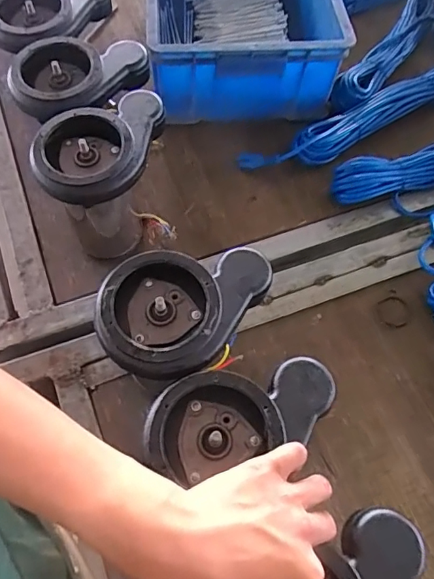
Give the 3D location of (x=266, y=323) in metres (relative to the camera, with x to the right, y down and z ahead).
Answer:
(0.065, 0.044, 0.645)

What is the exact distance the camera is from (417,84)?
828 millimetres

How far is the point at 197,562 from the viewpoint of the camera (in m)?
0.28

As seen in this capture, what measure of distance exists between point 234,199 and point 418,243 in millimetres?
280

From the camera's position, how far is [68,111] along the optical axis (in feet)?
1.80

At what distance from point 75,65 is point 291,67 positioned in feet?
1.04

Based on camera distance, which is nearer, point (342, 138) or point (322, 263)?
point (322, 263)

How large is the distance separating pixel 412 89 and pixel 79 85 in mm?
557

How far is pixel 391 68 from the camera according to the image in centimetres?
87.5

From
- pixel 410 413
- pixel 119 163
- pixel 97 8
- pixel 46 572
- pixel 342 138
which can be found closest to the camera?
pixel 46 572

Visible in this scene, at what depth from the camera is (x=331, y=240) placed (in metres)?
0.72

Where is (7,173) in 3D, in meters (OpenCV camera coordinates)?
(-0.317, -0.176, 0.716)

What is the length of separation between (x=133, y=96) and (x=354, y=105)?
16.44 inches

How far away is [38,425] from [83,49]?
50.5cm

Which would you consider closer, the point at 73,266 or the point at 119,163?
the point at 119,163

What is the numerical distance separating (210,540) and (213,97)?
2.110ft

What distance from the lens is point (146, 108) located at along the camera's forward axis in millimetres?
555

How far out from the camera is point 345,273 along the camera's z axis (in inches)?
27.16

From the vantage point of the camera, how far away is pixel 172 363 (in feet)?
1.39

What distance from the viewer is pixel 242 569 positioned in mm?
290

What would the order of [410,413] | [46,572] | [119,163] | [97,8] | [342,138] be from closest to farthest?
[46,572] → [119,163] → [410,413] → [97,8] → [342,138]

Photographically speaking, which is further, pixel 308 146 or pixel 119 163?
pixel 308 146

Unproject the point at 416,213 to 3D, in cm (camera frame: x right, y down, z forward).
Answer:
(30.6, -11.8, 75.0)
